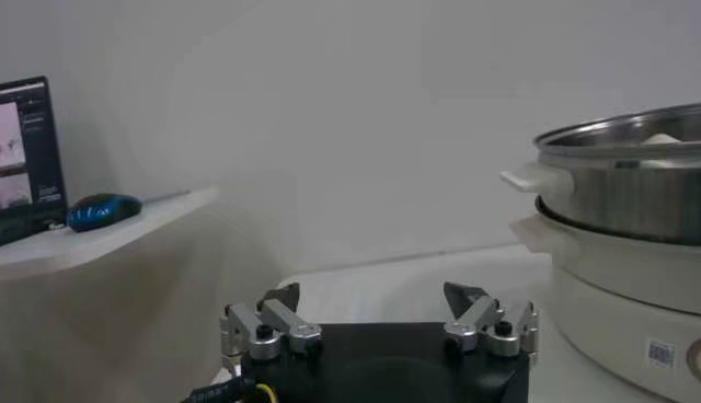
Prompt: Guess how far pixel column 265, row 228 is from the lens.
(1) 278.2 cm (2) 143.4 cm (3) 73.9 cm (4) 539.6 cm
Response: (3) 73.9 cm

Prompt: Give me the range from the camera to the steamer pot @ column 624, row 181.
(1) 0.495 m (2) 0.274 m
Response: (2) 0.274 m

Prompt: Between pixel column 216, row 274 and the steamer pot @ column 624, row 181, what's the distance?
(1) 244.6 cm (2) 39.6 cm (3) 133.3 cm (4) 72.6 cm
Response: (4) 72.6 cm

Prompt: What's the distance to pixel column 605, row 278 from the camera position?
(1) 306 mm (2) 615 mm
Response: (1) 306 mm

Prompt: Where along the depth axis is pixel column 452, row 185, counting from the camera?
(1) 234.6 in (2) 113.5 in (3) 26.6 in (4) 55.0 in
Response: (3) 26.6 in

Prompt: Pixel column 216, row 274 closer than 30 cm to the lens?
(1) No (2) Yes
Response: (1) No

